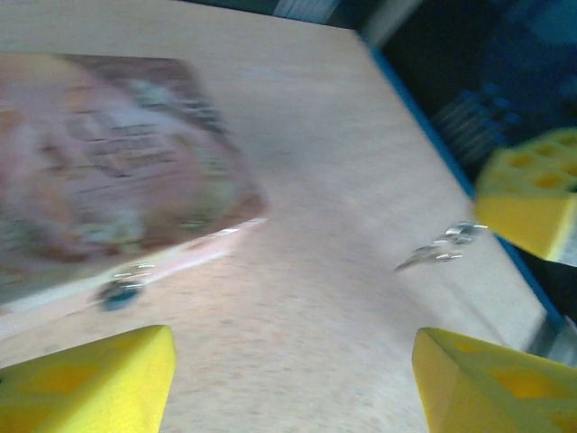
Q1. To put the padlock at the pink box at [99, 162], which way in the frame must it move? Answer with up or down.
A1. up

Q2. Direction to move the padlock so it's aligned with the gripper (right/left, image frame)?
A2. right

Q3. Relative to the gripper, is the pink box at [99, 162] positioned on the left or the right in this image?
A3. left

